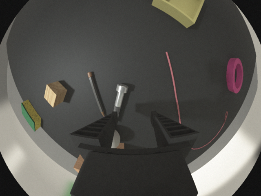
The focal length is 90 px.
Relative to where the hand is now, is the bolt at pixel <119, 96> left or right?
That's left.
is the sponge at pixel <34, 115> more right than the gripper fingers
no
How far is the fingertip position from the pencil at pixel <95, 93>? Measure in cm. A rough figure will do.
The gap is 8 centimeters.
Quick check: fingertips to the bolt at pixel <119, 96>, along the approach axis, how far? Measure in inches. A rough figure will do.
About 1 inch, forward only.
